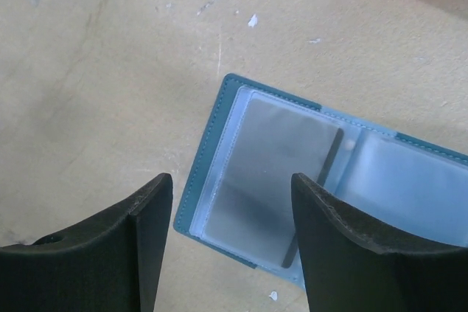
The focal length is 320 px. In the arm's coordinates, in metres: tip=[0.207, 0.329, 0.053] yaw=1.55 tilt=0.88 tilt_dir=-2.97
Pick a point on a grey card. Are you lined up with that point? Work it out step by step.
Grey card: at (270, 178)
Spot straight below the gripper: (247, 169)
Offset right in the picture ≈ 0.013 m
Offset up in the picture ≈ -0.005 m
Picture right, in the arm's axes = (cos(yaw), sin(yaw)) = (cos(1.55), sin(1.55)) = (0.021, 1.000)
Picture up, in the arm's axes = (-sin(yaw), cos(yaw)) = (-1.000, 0.021)
Move = offset right × picture right + offset up × picture up = 0.013 × (0.021, 1.000) + (-0.005) × (-1.000, 0.021) = (0.005, 0.013) m
New position = tip + move = (0.207, 0.329) + (0.005, 0.013) = (0.212, 0.342) m
Length of the move = √(0.005² + 0.013²) = 0.014 m
Lined up (within 0.02 m)? 0.014 < 0.02, so yes
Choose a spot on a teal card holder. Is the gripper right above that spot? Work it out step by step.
Teal card holder: at (424, 186)
Spot straight below the gripper: (247, 169)
Offset right in the picture ≈ 0.097 m
Offset up in the picture ≈ -0.006 m
Picture right, in the arm's axes = (cos(yaw), sin(yaw)) = (cos(1.55), sin(1.55)) = (0.021, 1.000)
Picture up, in the arm's axes = (-sin(yaw), cos(yaw)) = (-1.000, 0.021)
Move = offset right × picture right + offset up × picture up = 0.097 × (0.021, 1.000) + (-0.006) × (-1.000, 0.021) = (0.008, 0.097) m
New position = tip + move = (0.207, 0.329) + (0.008, 0.097) = (0.215, 0.426) m
Length of the move = √(0.008² + 0.097²) = 0.097 m
Lined up (within 0.02 m)? 0.097 ≥ 0.02, so no
